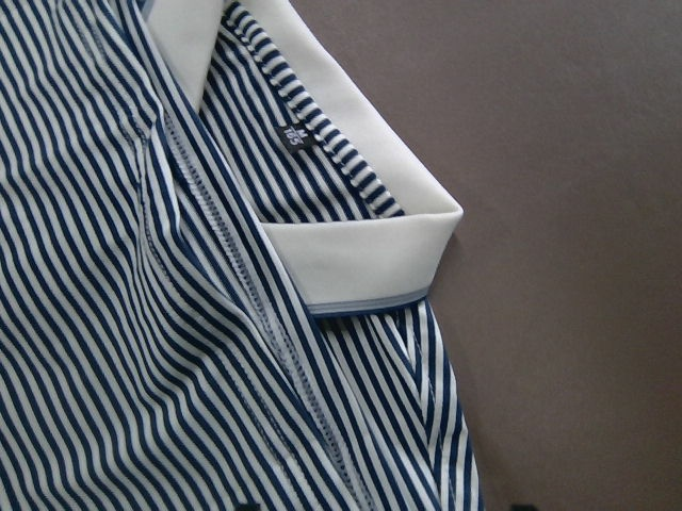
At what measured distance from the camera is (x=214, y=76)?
0.769 feet

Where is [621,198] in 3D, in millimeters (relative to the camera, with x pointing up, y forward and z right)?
(25, 219, 124)

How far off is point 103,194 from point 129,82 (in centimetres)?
5.3

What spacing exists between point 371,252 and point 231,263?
0.06m

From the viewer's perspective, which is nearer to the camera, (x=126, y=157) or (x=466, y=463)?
(x=466, y=463)

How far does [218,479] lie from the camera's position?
0.666 ft

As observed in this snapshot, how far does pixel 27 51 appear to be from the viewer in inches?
9.27

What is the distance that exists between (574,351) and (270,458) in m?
0.14

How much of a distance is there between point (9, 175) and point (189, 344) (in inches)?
4.64

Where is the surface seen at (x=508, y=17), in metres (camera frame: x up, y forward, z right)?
(0.112, 0.233, 0.079)

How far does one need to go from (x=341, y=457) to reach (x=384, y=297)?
0.224 ft

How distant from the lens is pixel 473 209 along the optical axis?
0.22 m

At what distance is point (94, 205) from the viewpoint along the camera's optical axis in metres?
0.22

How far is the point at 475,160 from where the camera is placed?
0.22m

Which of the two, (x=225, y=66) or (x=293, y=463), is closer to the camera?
(x=293, y=463)

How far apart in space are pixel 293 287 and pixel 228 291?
0.03 m

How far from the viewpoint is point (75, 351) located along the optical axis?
0.21 m

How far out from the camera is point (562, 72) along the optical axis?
22.8cm

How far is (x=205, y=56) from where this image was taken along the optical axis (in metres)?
0.23

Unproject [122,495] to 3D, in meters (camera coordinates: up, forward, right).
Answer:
(-0.100, 0.202, -0.091)
